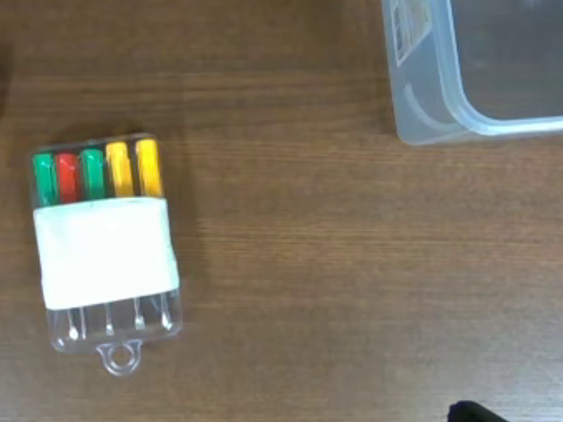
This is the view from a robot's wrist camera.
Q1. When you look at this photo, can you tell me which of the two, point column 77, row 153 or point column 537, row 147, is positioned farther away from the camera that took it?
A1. point column 537, row 147

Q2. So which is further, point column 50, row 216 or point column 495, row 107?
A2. point column 495, row 107

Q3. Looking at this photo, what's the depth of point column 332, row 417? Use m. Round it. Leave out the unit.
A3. 0.31

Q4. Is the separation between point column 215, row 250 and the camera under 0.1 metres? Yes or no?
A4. no

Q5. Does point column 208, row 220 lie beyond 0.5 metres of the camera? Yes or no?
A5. no

